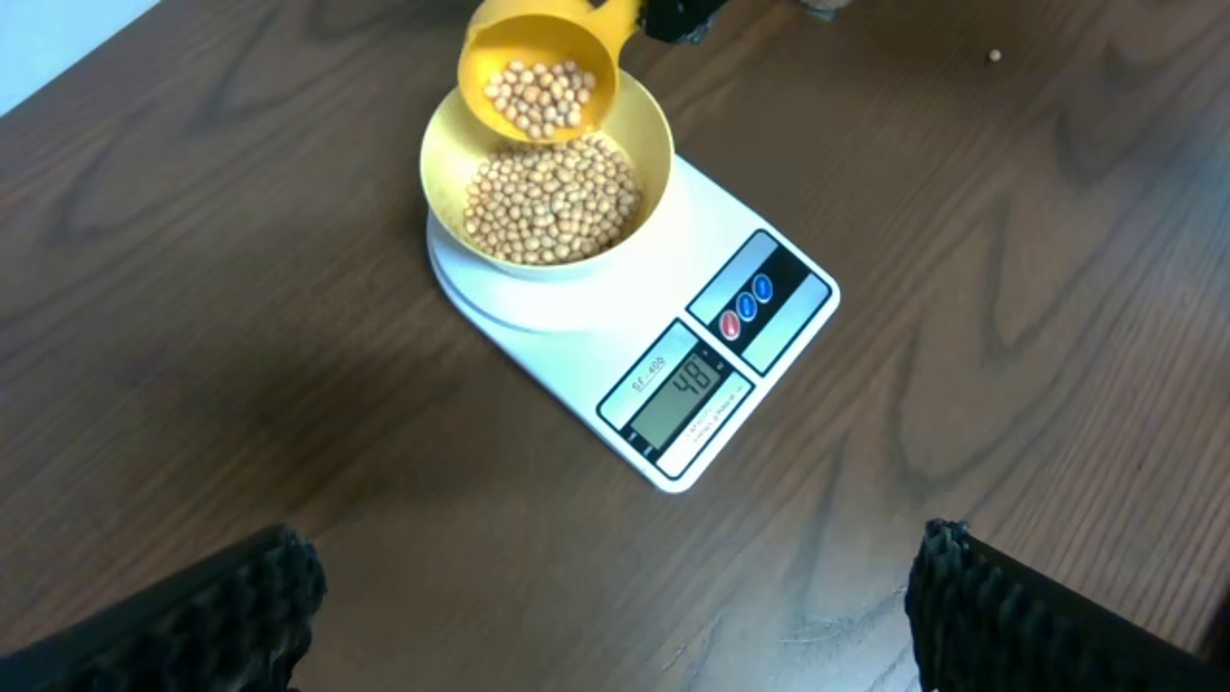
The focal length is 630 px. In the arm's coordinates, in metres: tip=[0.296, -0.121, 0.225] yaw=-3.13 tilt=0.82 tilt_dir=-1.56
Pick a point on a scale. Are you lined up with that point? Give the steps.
Scale: at (660, 343)
Where the gripper would land if lowered straight down: (617, 578)
Offset right in the picture ≈ 0.021 m
Offset up in the picture ≈ 0.116 m
Picture right, in the arm's axes = (cos(yaw), sin(yaw)) = (cos(-3.13), sin(-3.13)) = (-1.000, -0.012)
Picture up, in the arm's axes = (-sin(yaw), cos(yaw)) = (0.012, -1.000)
Move = offset right × picture right + offset up × picture up = 0.021 × (-1.000, -0.012) + 0.116 × (0.012, -1.000) = (-0.020, -0.116) m
New position = tip + move = (0.296, -0.121) + (-0.020, -0.116) = (0.276, -0.237) m
Length of the move = √((-0.020)² + (-0.116)²) = 0.118 m
Lined up (within 0.02 m)? 0.118 ≥ 0.02, so no
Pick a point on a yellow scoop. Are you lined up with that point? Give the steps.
Yellow scoop: at (548, 31)
Where the gripper would land if lowered straight down: (617, 578)
Offset right in the picture ≈ -0.030 m
Offset up in the picture ≈ 0.201 m
Picture right, in the arm's axes = (cos(yaw), sin(yaw)) = (cos(-3.13), sin(-3.13)) = (-1.000, -0.012)
Picture up, in the arm's axes = (-sin(yaw), cos(yaw)) = (0.012, -1.000)
Move = offset right × picture right + offset up × picture up = -0.030 × (-1.000, -0.012) + 0.201 × (0.012, -1.000) = (0.032, -0.201) m
New position = tip + move = (0.296, -0.121) + (0.032, -0.201) = (0.328, -0.322) m
Length of the move = √(0.032² + (-0.201)²) = 0.204 m
Lined up (within 0.02 m)? 0.204 ≥ 0.02, so no
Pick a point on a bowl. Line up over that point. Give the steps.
Bowl: at (458, 141)
Where the gripper would land if lowered straight down: (617, 578)
Offset right in the picture ≈ -0.083 m
Offset up in the picture ≈ 0.206 m
Picture right, in the arm's axes = (cos(yaw), sin(yaw)) = (cos(-3.13), sin(-3.13)) = (-1.000, -0.012)
Picture up, in the arm's axes = (-sin(yaw), cos(yaw)) = (0.012, -1.000)
Move = offset right × picture right + offset up × picture up = -0.083 × (-1.000, -0.012) + 0.206 × (0.012, -1.000) = (0.085, -0.205) m
New position = tip + move = (0.296, -0.121) + (0.085, -0.205) = (0.381, -0.326) m
Length of the move = √(0.085² + (-0.205)²) = 0.222 m
Lined up already (within 0.02 m)? 0.222 ≥ 0.02, so no
